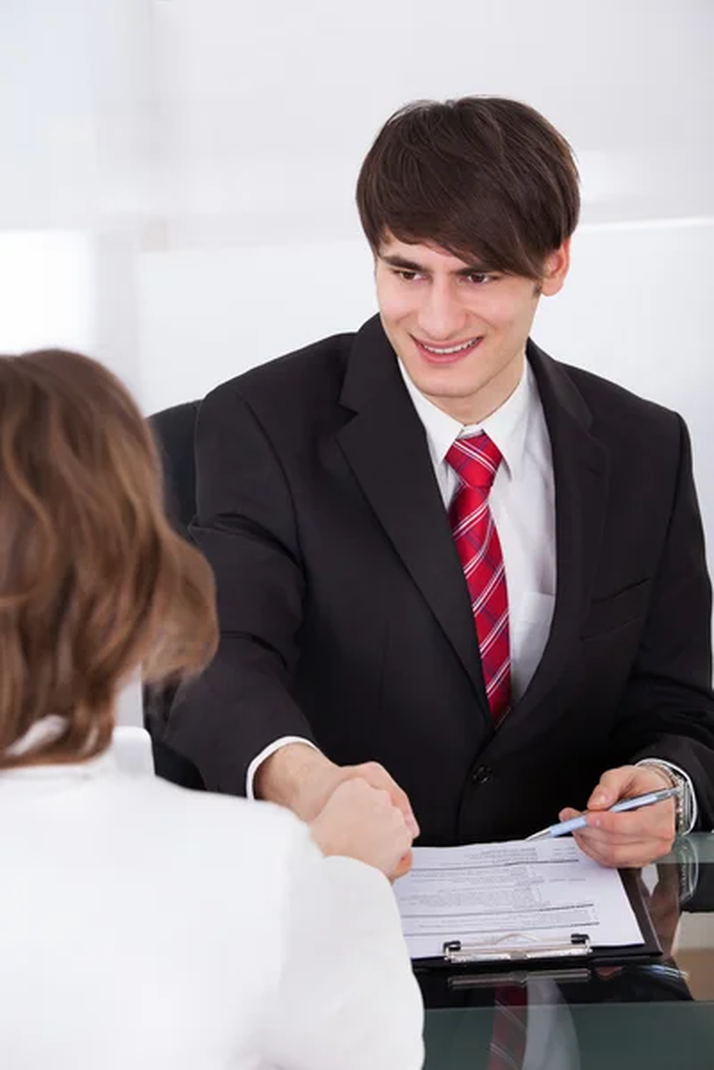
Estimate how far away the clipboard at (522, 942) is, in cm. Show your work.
Endpoints: (416, 969), (646, 901)
Physical span ≈ 18.2 cm
Apparent span = √((646 - 416)² + (969 - 901)²) = 240 px
Focal length ≈ 2850 px
Depth = focal length × physical span / apparent span = 2850 × 18.2 / 240 = 216.1 cm
